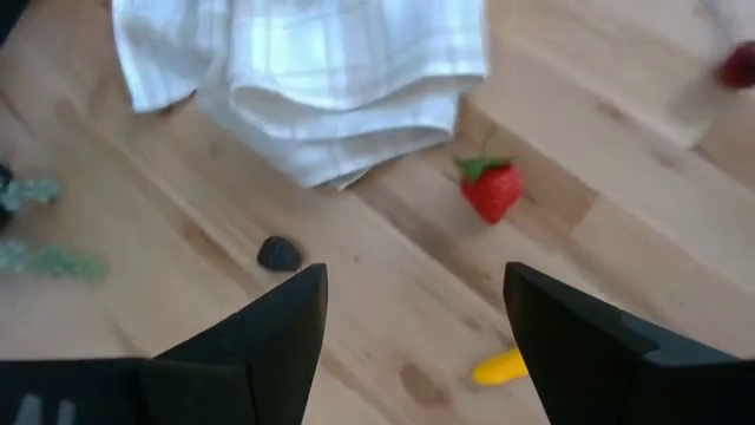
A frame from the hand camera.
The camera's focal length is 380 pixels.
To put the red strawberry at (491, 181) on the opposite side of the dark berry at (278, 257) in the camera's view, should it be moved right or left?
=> left
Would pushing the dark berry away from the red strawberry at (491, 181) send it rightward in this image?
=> no
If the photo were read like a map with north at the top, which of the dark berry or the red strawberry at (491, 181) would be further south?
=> the dark berry
